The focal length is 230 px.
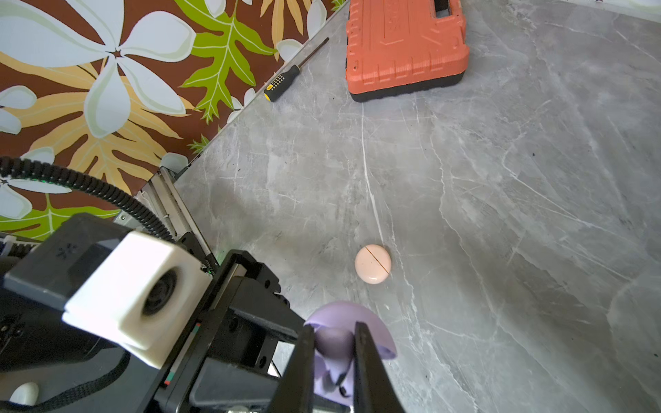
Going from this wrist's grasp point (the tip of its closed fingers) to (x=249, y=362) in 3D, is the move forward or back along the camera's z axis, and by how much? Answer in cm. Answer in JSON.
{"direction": "forward", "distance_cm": 6.7}

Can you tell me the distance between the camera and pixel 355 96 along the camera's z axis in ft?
1.380

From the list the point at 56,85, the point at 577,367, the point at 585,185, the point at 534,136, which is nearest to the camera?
the point at 577,367

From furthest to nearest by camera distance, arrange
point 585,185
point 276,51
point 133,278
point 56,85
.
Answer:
point 276,51 > point 56,85 > point 585,185 > point 133,278

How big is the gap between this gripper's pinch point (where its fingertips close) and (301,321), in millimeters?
48

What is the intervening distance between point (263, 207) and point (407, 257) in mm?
259

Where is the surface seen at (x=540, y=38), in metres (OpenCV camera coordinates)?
(0.341, -0.251, 0.372)

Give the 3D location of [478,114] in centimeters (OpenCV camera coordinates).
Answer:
(23.4, -13.3, 36.1)

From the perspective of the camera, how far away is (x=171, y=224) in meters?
0.486

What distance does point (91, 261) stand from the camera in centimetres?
8.3

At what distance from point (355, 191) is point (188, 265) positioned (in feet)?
0.992

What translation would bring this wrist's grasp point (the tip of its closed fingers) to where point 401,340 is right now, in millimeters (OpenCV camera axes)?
(91, 109, 198)

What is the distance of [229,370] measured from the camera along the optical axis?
123mm

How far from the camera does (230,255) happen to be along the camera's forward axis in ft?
0.559

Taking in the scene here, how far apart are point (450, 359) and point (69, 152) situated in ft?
2.247

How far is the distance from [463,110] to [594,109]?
6.21 inches

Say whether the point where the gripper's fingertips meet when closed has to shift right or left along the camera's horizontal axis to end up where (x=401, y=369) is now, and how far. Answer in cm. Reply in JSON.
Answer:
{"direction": "right", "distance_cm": 8.8}

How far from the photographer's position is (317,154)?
429mm

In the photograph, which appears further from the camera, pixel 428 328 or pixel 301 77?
pixel 301 77

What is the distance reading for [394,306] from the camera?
0.309 metres

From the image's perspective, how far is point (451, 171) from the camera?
34.5 centimetres

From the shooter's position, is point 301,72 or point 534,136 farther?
point 301,72

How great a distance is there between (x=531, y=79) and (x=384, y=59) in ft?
0.740

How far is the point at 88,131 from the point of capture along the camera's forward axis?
1.390 feet

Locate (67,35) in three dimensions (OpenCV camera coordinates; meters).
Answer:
(-0.390, -0.237, 0.345)

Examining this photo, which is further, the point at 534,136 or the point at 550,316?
the point at 534,136

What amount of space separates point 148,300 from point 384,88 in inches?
16.52
